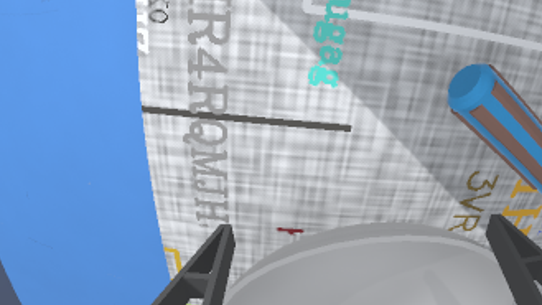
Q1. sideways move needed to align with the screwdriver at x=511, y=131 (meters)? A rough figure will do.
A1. right by 0.06 m

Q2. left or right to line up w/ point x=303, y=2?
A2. left

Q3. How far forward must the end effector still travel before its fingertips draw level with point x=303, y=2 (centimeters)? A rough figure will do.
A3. approx. 6 cm

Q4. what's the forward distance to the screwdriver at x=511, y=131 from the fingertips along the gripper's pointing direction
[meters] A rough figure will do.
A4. approx. 0.04 m

